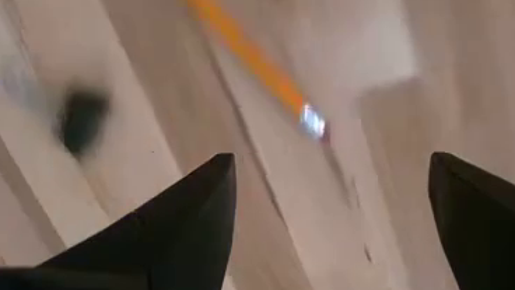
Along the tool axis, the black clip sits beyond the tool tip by 11.2 cm.
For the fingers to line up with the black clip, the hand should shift 11.9 cm left.
